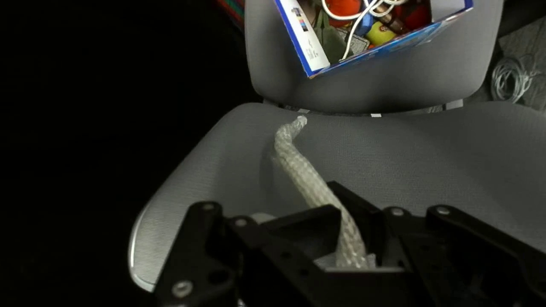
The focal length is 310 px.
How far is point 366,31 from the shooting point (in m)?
0.627

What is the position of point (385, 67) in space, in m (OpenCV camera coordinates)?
(0.229, -0.181, 0.643)

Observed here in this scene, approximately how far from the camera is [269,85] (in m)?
0.716

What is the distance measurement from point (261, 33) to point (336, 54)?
17.6cm

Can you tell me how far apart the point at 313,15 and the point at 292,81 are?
140 millimetres

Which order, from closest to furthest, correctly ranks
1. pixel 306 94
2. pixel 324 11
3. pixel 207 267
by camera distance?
pixel 207 267
pixel 324 11
pixel 306 94

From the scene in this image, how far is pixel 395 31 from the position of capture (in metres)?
0.635

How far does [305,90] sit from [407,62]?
0.213 m

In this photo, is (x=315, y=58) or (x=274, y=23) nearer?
(x=315, y=58)

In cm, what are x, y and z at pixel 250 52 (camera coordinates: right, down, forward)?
(-5.4, -23.2, 70.4)

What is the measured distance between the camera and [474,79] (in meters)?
0.641

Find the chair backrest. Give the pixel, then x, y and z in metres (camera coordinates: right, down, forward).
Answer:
(387, 79), at (0.235, -0.157, 0.653)

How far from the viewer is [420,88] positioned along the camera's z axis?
657mm

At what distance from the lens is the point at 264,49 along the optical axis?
692mm

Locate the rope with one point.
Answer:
(307, 177)

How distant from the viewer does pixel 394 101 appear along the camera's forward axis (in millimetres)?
682

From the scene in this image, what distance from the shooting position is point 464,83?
2.121 feet

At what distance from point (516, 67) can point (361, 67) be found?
0.466 metres

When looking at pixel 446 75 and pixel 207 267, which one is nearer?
pixel 207 267
